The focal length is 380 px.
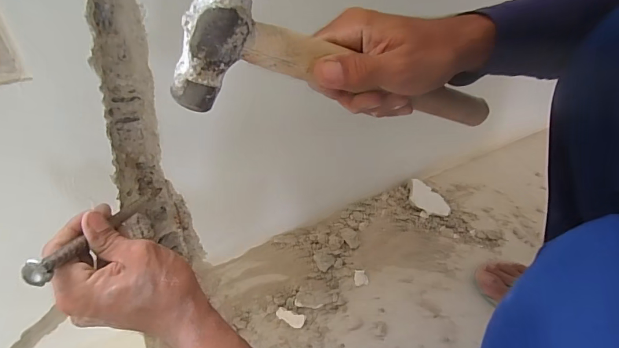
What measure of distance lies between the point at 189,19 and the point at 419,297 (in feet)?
1.70

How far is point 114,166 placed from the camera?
42.0 centimetres

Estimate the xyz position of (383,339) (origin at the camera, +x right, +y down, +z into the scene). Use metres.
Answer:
(0.105, 0.234, 0.533)

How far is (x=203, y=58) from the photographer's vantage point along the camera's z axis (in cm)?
23.4

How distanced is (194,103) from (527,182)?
75.7cm

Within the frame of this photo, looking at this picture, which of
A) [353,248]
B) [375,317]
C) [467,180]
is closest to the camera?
[375,317]

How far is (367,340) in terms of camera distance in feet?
1.74

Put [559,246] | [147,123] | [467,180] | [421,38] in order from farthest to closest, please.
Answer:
[467,180]
[147,123]
[421,38]
[559,246]

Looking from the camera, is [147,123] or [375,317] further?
[375,317]

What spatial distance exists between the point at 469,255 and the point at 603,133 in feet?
1.24

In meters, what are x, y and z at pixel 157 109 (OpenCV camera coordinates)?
(-0.165, -0.070, 0.406)

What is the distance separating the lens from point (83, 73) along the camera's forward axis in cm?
34.4

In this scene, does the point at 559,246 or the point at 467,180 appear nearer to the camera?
the point at 559,246

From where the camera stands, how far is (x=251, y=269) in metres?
0.61

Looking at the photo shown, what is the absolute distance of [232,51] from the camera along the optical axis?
0.24 m

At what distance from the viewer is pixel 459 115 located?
39.3cm

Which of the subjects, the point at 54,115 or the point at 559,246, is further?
the point at 54,115

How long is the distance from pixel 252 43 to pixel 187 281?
19.9 centimetres

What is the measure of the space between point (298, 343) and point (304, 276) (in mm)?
104

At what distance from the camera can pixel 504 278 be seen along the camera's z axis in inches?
22.83

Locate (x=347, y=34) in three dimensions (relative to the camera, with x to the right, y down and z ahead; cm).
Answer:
(2.9, -10.5, 28.3)

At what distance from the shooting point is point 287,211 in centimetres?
64.5

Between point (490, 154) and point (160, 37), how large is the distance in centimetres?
73.6
